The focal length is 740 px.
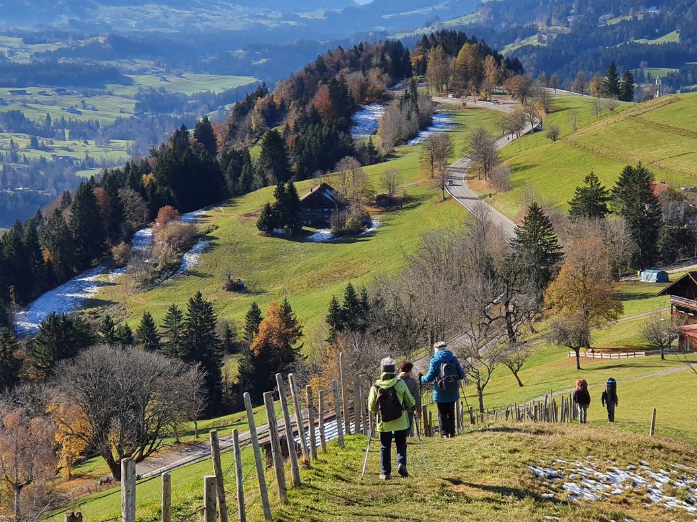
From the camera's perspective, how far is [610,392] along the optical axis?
1089 inches

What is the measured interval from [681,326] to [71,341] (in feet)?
181

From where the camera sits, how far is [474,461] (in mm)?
16632

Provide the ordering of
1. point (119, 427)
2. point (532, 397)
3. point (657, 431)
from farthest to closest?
point (119, 427), point (532, 397), point (657, 431)

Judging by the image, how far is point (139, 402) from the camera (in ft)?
166

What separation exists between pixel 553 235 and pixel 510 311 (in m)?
10.9

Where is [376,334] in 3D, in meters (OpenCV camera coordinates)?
(2.60, 6.54, 66.34)

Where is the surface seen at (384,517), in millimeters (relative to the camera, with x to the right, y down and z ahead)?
(677, 4633, 13578)

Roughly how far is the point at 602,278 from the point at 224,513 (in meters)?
55.4

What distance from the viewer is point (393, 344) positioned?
2333 inches

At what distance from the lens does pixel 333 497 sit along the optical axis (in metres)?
14.5

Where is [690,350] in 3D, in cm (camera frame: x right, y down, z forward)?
(2646, 698, 5501)

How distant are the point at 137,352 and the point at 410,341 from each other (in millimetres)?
22331

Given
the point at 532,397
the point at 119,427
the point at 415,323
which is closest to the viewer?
the point at 532,397

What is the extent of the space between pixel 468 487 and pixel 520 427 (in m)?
5.55

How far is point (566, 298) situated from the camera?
2325 inches

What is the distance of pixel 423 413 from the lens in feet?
79.4

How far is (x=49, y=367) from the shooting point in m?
73.3

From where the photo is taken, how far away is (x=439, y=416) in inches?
747

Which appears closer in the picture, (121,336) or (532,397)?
(532,397)

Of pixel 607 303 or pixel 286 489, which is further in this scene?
pixel 607 303

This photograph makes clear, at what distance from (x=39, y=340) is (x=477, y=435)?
64.4 metres

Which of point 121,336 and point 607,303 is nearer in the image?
point 607,303
